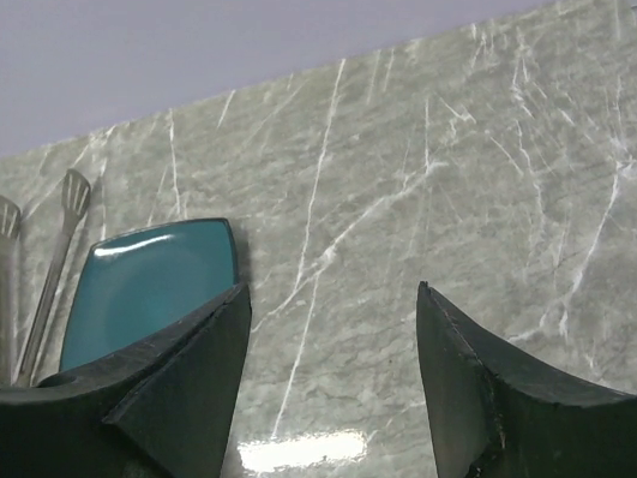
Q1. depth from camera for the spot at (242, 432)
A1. 0.406 m

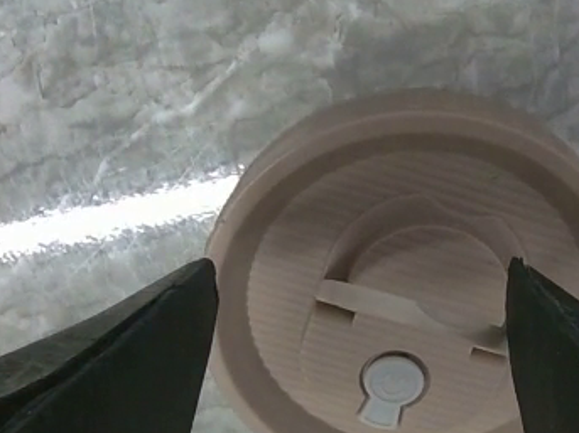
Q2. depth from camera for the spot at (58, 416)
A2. 0.084 m

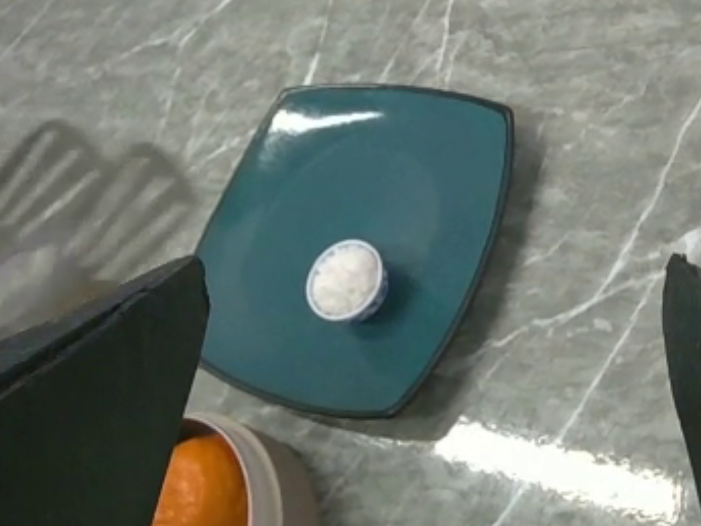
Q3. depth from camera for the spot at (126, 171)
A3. 0.592 m

